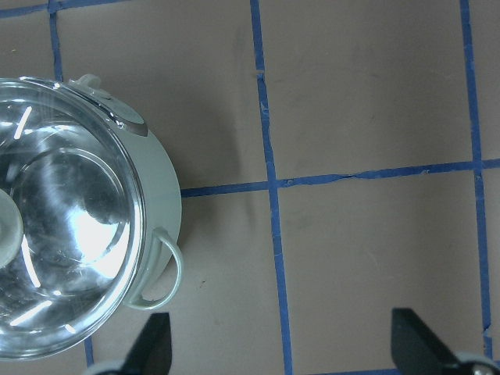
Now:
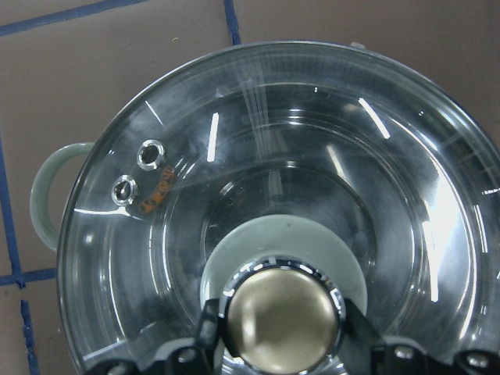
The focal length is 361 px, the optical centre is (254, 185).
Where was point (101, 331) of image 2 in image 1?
out of view
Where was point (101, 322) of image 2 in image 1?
out of view
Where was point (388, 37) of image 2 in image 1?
[163, 63]
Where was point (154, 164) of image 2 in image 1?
out of view
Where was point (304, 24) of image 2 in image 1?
[105, 48]
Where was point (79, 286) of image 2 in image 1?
out of view
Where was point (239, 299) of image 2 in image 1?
out of view
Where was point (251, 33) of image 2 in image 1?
[67, 51]
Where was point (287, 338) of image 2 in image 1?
out of view
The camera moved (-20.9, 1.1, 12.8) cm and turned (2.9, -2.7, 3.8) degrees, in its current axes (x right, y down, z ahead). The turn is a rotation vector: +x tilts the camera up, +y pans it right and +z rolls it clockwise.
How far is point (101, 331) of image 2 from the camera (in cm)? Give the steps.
Same point in image 1: out of view, so can't triangulate
Estimated depth ~ 20.0 cm
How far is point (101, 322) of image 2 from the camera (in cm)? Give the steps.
Same point in image 1: out of view, so can't triangulate
Estimated depth ~ 20.2 cm
